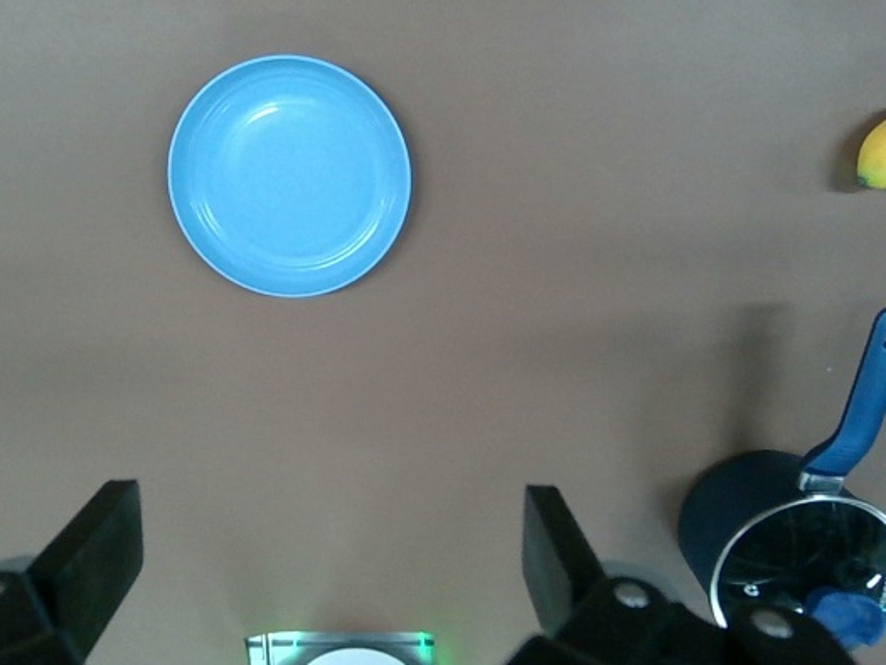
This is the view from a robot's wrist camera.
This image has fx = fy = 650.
Operator: How much is the width of the blue plate (millimeters)?
Robot: Around 202mm.
